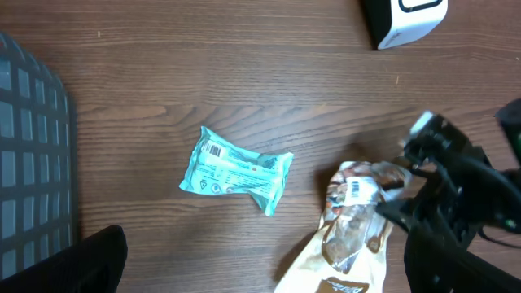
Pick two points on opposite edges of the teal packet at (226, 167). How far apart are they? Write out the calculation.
Physical size ≈ 12.6 cm
Edges: (190, 157), (284, 185)
Apparent size = √((284 − 190)² + (185 − 157)²) = 98 px
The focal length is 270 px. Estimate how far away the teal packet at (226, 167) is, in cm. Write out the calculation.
Distance from the camera = focal length × physical size / apparent size = 270 × 12.6 / 98 = 34.7 cm
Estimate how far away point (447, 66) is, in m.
0.425
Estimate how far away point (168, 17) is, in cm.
36.1
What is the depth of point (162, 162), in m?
0.345
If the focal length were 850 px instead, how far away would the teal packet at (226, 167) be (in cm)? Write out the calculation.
Distance from the camera = focal length × physical size / apparent size = 850 × 12.6 / 98 = 109.3 cm
